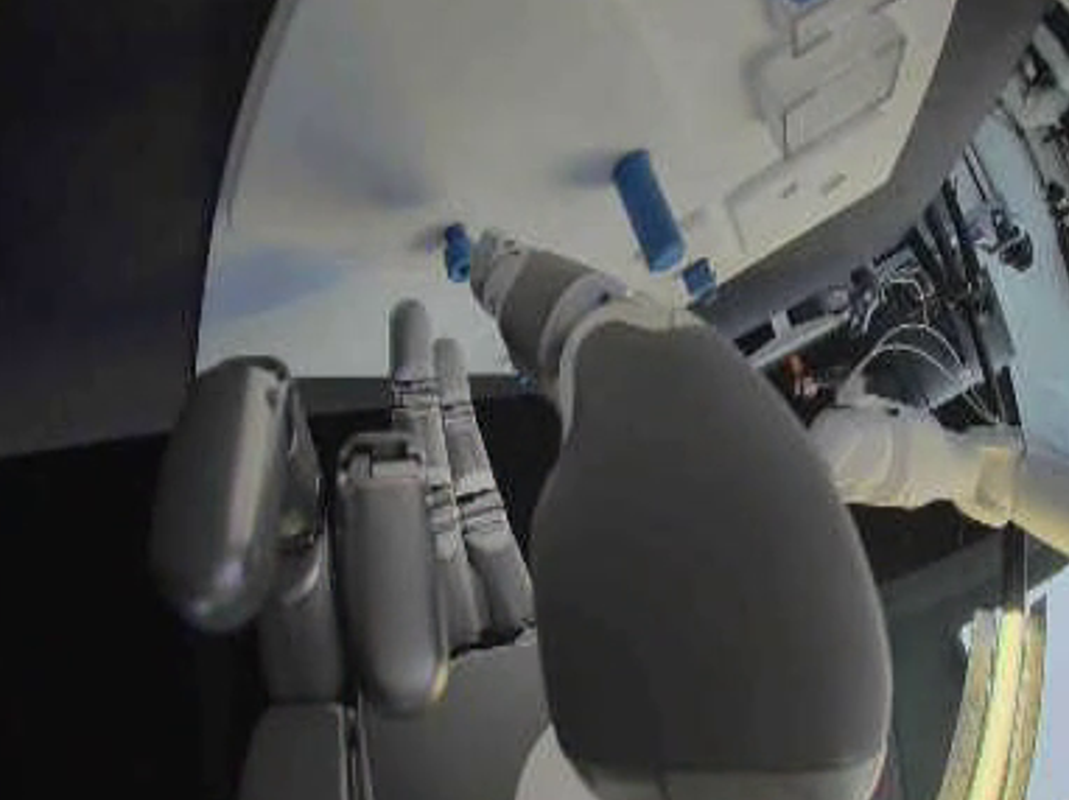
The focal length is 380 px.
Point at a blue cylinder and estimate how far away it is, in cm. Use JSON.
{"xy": [659, 239], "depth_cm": 12.9}
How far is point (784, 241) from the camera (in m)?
0.31
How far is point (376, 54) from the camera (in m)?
0.07
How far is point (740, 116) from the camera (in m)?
0.14
